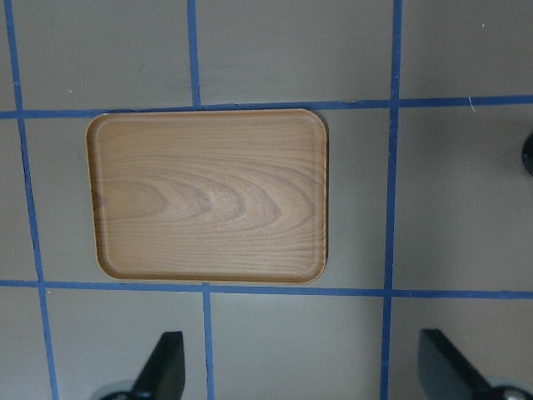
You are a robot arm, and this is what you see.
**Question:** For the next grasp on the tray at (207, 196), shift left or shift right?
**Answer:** left

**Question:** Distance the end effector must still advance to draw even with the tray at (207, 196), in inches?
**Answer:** 14

